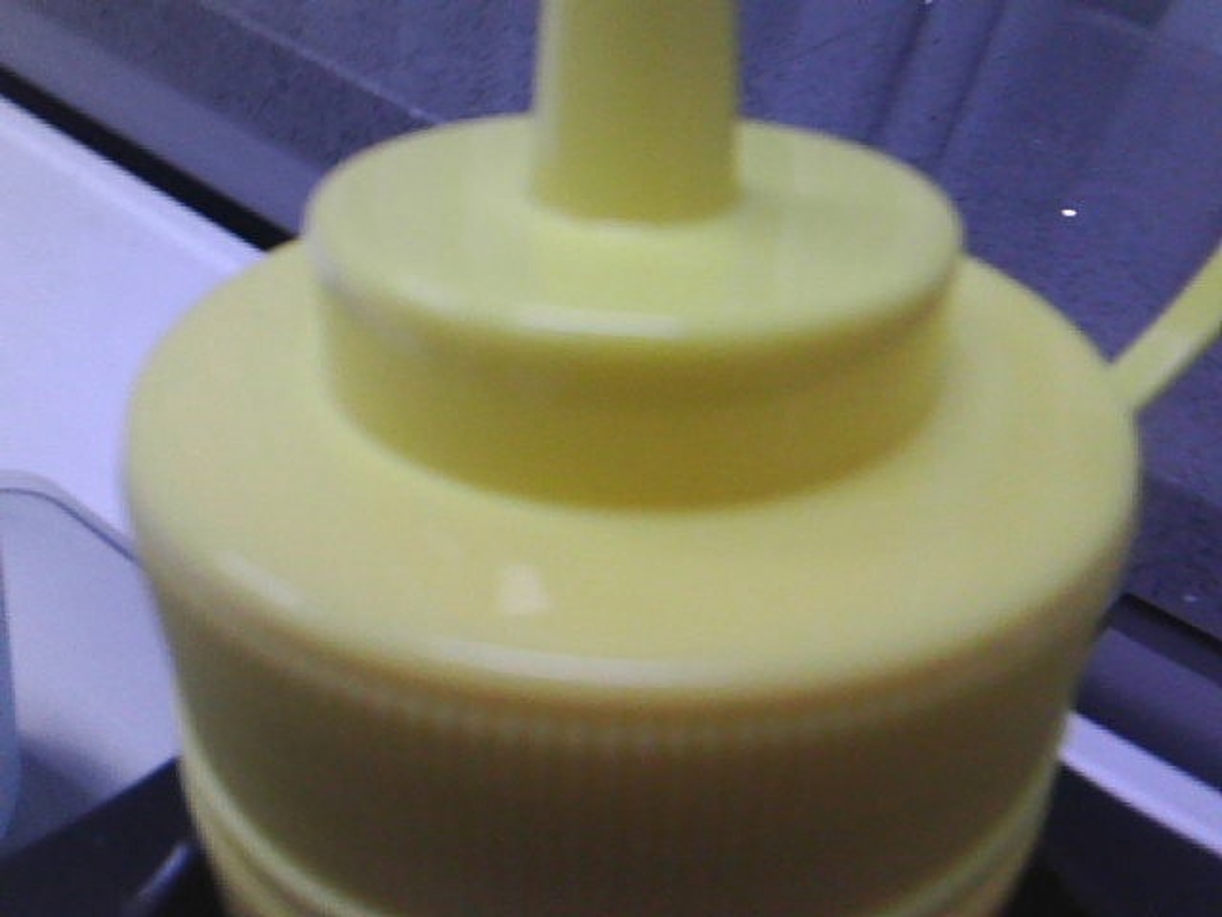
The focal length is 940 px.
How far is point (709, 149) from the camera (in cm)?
6.5
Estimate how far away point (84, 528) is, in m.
0.244
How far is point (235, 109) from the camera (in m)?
0.384
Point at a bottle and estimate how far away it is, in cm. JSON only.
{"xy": [634, 526], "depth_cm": 5.7}
